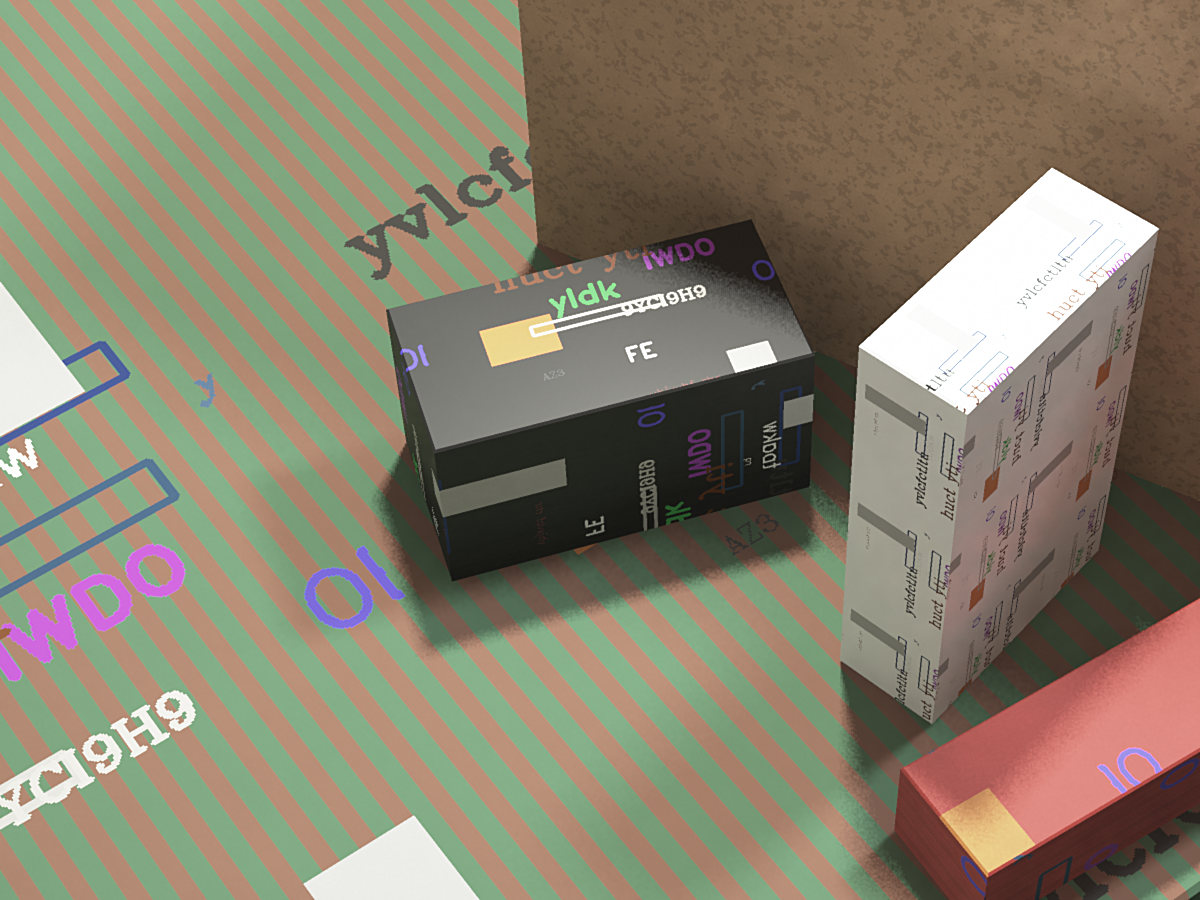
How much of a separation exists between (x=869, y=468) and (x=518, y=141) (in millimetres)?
291

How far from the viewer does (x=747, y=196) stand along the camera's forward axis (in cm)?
89.7

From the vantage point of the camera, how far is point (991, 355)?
730 millimetres

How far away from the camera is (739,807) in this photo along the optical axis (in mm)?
826

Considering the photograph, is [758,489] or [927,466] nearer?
[927,466]

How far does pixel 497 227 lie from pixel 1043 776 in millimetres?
317

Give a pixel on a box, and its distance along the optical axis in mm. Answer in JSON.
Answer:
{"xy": [989, 440], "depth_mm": 742}

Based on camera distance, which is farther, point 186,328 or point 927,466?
point 186,328

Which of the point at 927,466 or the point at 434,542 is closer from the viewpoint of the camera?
the point at 927,466

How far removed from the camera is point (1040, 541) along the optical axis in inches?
32.57

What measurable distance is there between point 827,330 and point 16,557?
291mm

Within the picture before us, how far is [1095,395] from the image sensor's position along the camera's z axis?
31.23 inches

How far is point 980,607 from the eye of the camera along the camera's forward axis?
2.677 ft

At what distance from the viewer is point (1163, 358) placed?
2.791ft

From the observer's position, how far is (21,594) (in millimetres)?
887

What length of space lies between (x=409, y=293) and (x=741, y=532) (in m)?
0.162

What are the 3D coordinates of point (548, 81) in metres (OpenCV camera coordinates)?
(-0.018, -0.127, 0.907)

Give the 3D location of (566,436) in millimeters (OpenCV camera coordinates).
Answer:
(-11, -4, 841)
